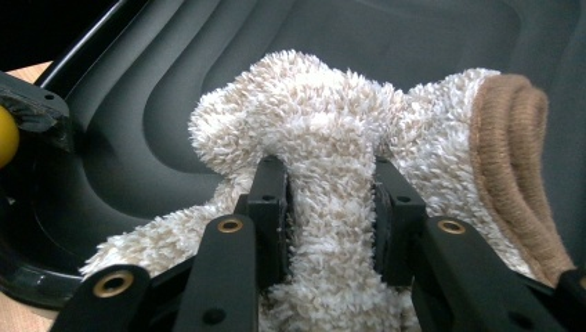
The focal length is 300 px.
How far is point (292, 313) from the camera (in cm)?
8.4
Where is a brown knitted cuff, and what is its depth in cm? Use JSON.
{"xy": [509, 107], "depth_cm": 9.9}
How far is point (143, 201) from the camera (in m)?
0.136
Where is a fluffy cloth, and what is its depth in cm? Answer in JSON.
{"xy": [300, 111], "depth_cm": 10.5}
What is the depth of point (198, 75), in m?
0.150
